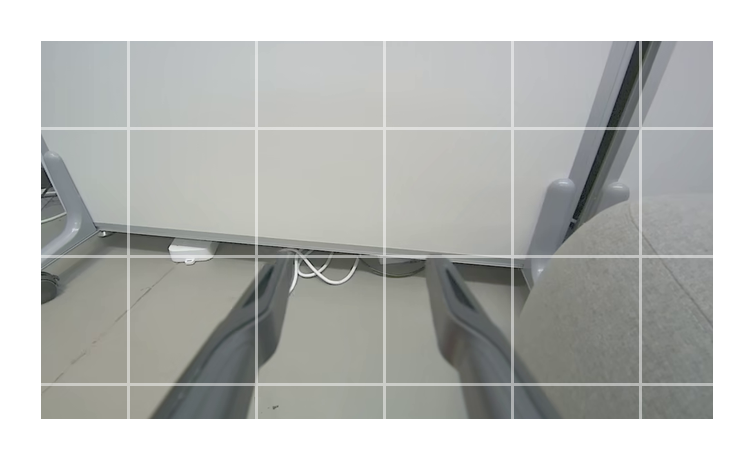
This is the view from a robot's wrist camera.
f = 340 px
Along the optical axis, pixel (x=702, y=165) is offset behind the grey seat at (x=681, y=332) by 12.7 in.
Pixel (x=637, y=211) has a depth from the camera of 10.9 in.
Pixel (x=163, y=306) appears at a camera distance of 24.5 in.
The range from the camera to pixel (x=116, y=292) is 25.6 in.
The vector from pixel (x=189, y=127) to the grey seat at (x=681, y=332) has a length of 26.4 in.
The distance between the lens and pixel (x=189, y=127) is 22.7 in.
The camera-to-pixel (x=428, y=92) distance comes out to 19.8 in.
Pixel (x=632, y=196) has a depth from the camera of 21.4 in.
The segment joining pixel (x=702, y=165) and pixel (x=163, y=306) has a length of 36.6 in.
